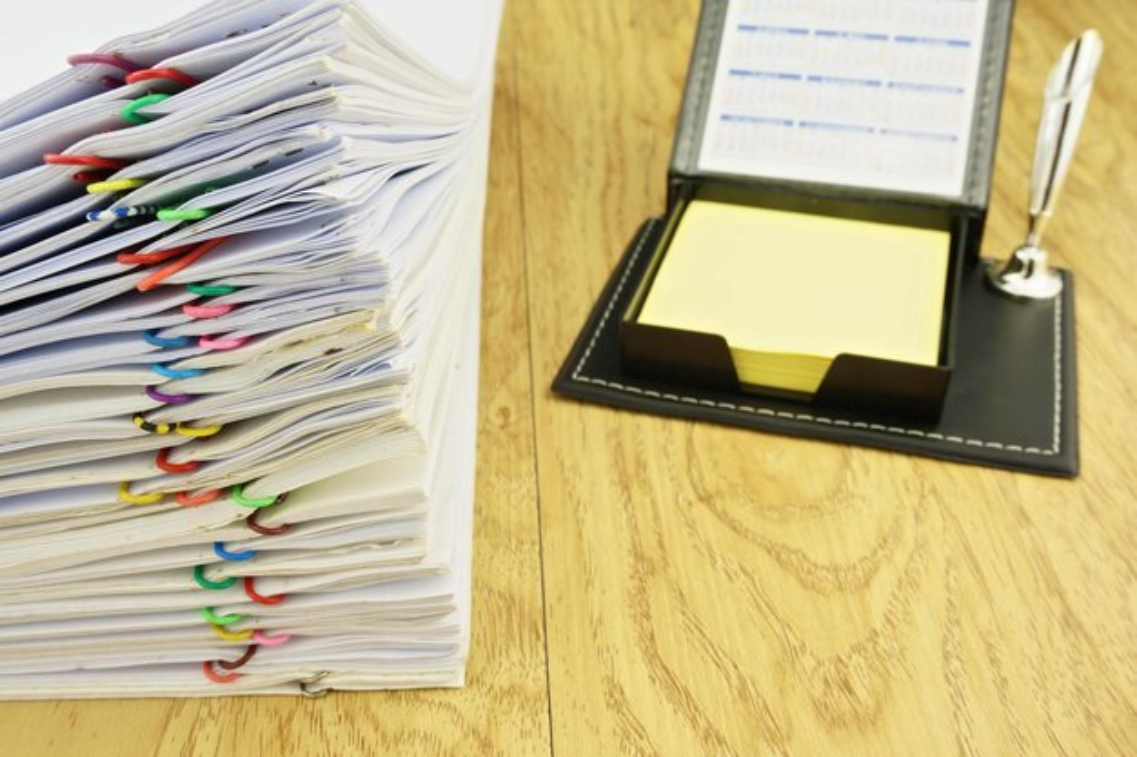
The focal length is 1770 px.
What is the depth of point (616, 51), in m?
0.738
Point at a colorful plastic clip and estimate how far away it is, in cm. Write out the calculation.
Pixel: (178, 264)
Edges: (138, 289), (226, 236)
Size in the image = √((226 - 138)² + (289 - 236)²) = 103 px
True size ≈ 2.3 cm
Distance = focal length × true size / size in the image = 1770 × 2.3 / 103 = 39.5 cm
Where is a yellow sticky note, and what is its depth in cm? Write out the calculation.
Pixel: (803, 291)
Edges: (654, 280), (941, 302)
Size in the image = √((941 - 654)² + (302 - 280)²) = 288 px
True size ≈ 9.1 cm
Distance = focal length × true size / size in the image = 1770 × 9.1 / 288 = 55.9 cm
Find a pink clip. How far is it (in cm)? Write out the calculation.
Pixel: (102, 60)
Edges: (68, 57), (140, 66)
Size in the image = √((140 - 68)² + (66 - 57)²) = 73 px
True size ≈ 1.7 cm
Distance = focal length × true size / size in the image = 1770 × 1.7 / 73 = 41.2 cm
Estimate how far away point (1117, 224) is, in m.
0.620
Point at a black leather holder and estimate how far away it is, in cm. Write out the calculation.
Pixel: (978, 400)
Edges: (567, 360), (1076, 396)
Size in the image = √((1076 - 567)² + (396 - 360)²) = 510 px
True size ≈ 15.7 cm
Distance = focal length × true size / size in the image = 1770 × 15.7 / 510 = 54.5 cm
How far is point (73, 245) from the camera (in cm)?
41.1
